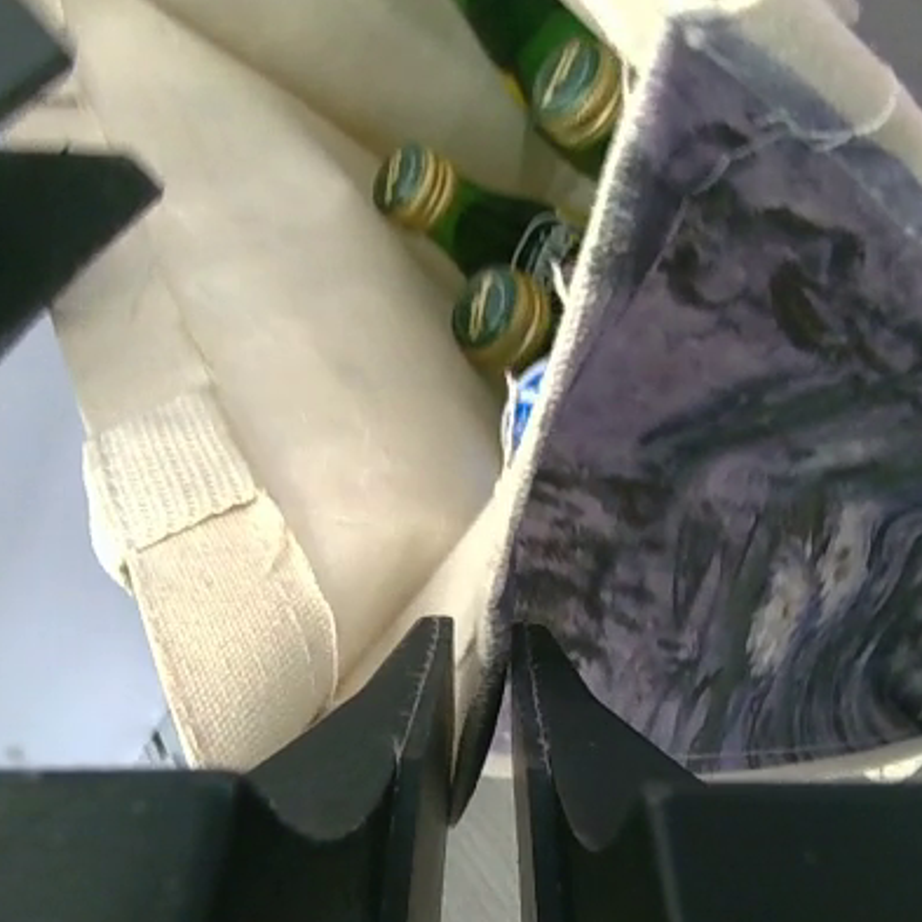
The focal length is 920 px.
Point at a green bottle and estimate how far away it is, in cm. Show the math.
Location: (477, 224)
Edges: (376, 178), (557, 265)
Size in the image = sqrt((557 - 376)**2 + (265 - 178)**2) = 201 px
Actual size ~ 7.2 cm
Depth = focal length * actual size / size in the image = 920 * 7.2 / 201 = 33.0 cm
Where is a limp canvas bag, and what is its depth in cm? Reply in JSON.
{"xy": [836, 470], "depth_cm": 20.6}
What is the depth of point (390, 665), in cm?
11.8
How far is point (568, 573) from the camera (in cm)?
17.7
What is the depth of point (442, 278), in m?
0.32
